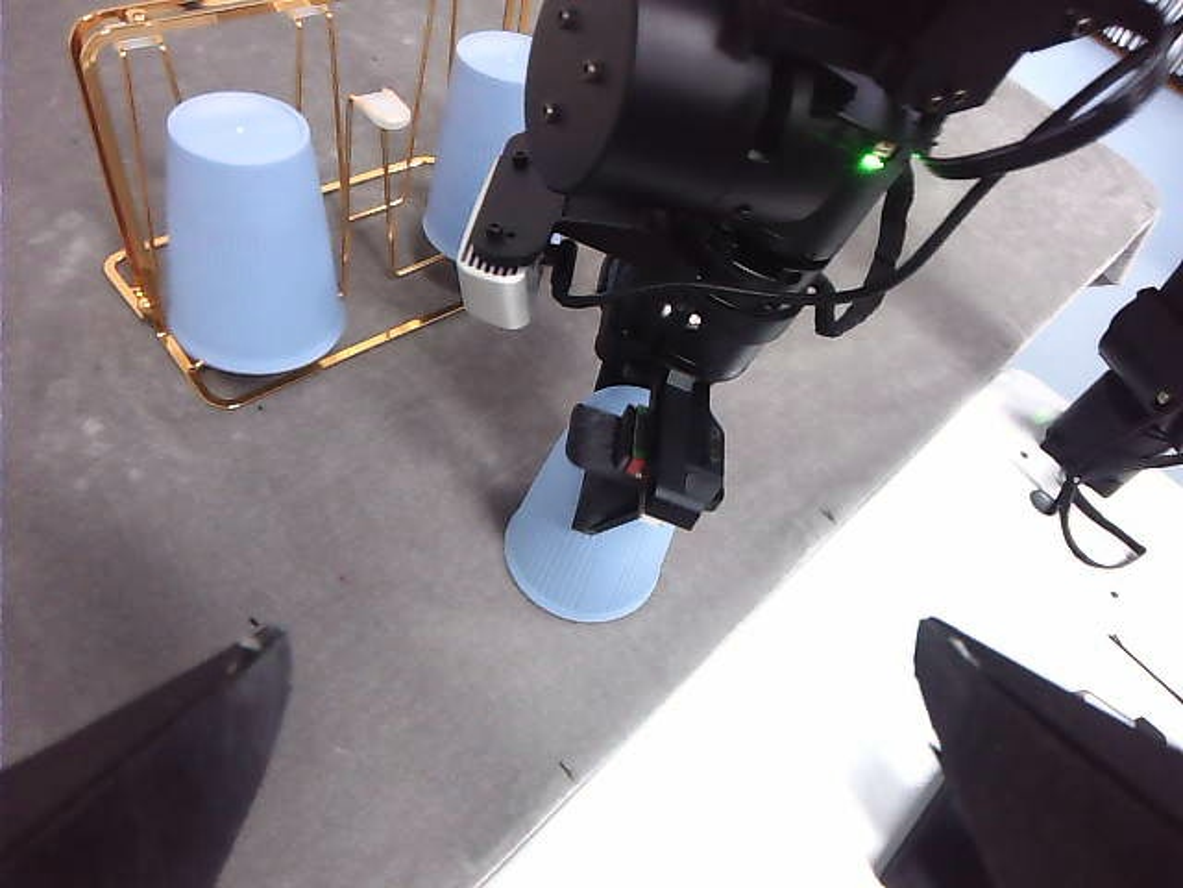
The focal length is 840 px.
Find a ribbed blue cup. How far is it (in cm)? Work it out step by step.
Position in the image: (252, 304)
Edge pixels: (255, 95), (255, 372)
Span in the image = 372 − 95 = 277 px
Real span ≈ 12.6 cm
Distance = focal length × real span / span in the image = 840 × 12.6 / 277 = 38.2 cm
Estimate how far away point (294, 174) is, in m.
0.359
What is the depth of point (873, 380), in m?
0.586
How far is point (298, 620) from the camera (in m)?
0.396
